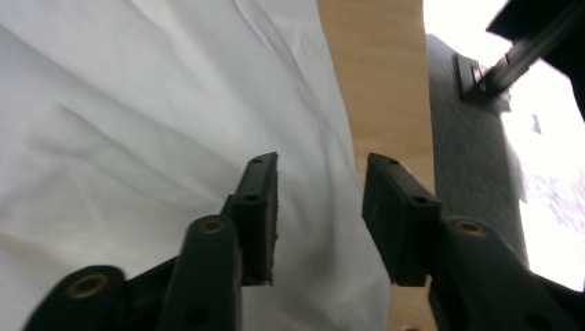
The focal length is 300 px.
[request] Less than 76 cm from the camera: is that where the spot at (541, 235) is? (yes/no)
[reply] no
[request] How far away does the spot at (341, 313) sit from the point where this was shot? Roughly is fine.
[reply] roughly 15 cm
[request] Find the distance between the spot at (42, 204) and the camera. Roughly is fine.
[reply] roughly 14 cm
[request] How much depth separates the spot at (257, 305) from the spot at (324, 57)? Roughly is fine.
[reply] roughly 9 cm
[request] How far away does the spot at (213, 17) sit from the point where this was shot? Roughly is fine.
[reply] roughly 23 cm
